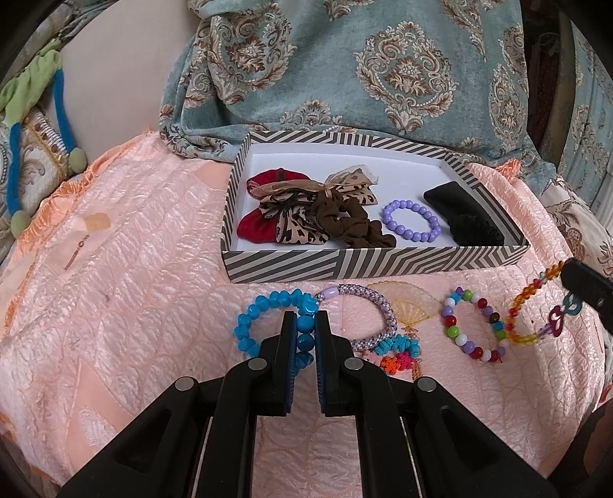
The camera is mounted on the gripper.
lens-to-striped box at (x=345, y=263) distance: 16.4 centimeters
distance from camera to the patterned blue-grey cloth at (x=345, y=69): 33.4 centimeters
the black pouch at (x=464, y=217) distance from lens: 20.9 centimeters
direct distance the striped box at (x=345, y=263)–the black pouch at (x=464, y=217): 15.4 centimeters
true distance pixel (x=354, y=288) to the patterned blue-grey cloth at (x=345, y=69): 39.5 centimeters
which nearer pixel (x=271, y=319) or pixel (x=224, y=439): pixel (x=224, y=439)
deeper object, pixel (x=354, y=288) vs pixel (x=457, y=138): pixel (x=457, y=138)
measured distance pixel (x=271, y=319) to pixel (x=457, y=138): 49.1 centimeters
